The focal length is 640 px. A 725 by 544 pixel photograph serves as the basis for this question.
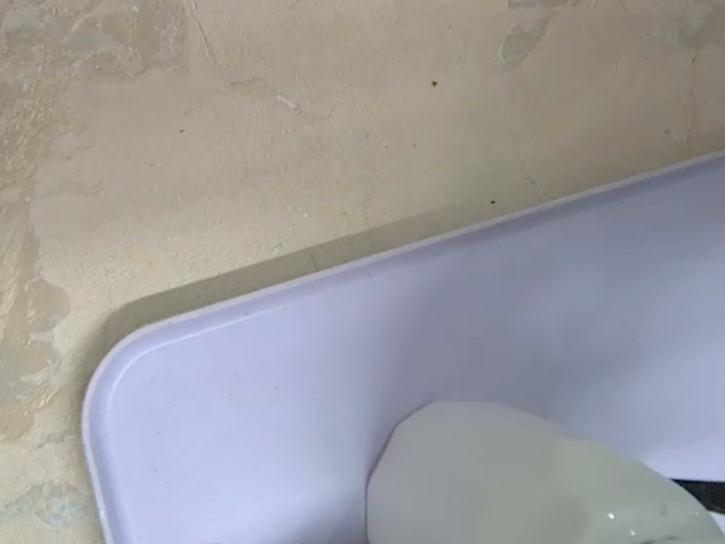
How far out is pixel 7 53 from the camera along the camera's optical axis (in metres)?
0.24

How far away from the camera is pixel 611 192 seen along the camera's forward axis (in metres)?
0.31

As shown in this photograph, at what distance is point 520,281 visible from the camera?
29.2cm

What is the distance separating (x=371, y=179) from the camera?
0.914 feet

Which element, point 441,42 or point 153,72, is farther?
point 441,42

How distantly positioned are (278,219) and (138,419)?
9.3cm

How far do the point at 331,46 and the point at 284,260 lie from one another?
0.09m

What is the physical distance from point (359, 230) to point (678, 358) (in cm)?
15.4

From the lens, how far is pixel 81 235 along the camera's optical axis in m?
0.24

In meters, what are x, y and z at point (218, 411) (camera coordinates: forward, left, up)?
(0.249, 0.059, -0.051)

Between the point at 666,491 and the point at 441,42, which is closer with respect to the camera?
the point at 666,491

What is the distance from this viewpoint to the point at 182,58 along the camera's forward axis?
0.848 feet

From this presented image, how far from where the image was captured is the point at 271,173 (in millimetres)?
266

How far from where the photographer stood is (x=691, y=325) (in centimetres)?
31.5

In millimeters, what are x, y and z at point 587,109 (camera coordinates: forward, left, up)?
(313, -102, 73)

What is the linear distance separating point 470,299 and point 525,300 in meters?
0.03

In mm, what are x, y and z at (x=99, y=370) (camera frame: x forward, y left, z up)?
(227, 98, -34)

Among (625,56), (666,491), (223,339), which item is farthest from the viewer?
(625,56)

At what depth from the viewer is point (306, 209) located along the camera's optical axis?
269mm

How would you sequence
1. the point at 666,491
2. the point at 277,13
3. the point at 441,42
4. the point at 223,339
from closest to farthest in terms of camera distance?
the point at 666,491 → the point at 223,339 → the point at 277,13 → the point at 441,42

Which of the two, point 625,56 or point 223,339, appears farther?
point 625,56

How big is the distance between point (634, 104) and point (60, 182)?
26.5 cm

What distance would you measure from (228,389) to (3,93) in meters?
0.14
